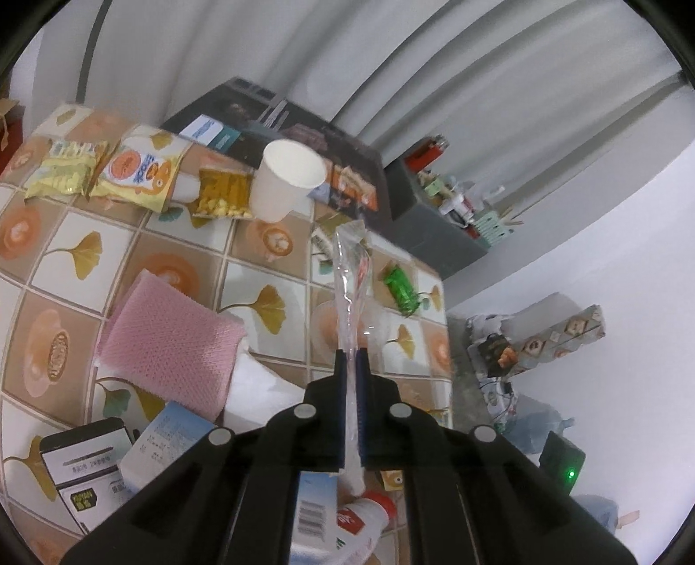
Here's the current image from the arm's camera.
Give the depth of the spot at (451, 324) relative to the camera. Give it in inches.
55.3 inches
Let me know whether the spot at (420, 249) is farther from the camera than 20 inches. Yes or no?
yes
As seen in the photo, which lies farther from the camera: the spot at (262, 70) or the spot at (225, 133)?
the spot at (262, 70)
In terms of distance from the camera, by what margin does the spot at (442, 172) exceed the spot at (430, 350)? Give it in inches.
28.9 inches
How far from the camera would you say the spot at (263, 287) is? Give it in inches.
10.5 inches
